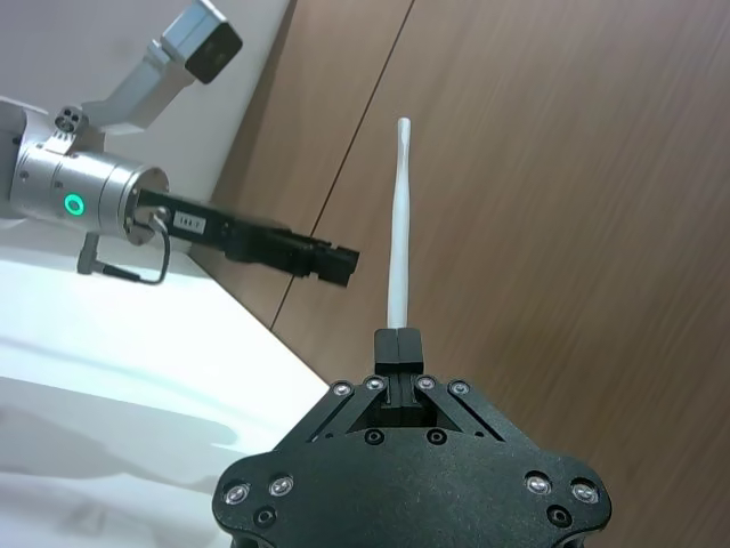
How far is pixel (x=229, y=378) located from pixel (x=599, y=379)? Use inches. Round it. Roughly 18 inches.
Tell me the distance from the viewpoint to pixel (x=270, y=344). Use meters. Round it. 0.83 meters, roughly.
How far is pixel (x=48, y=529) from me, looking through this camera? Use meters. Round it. Approximately 0.29 meters.
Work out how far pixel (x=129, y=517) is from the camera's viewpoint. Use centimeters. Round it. That's 33 centimeters.
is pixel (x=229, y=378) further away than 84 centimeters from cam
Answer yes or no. No
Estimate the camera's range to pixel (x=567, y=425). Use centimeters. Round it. Around 45 centimeters.
